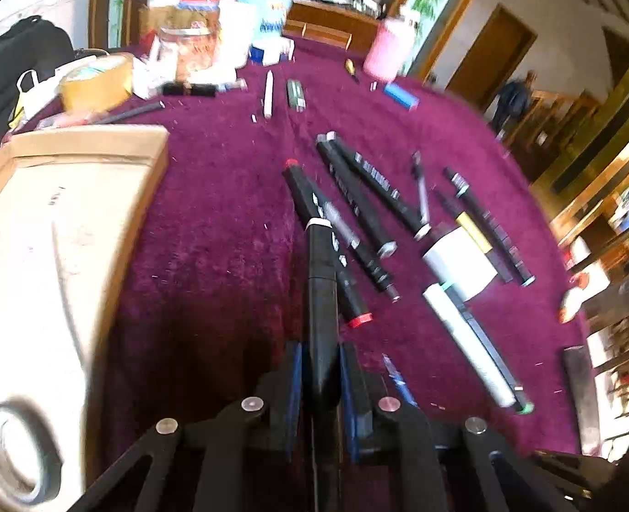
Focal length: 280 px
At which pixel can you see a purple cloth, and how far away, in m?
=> <231, 251>, 0.19 m
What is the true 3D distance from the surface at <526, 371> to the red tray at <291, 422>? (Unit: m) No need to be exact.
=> not in the image
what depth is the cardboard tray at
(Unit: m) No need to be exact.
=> 0.18
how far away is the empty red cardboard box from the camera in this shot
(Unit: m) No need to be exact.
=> can't see any empty red cardboard box
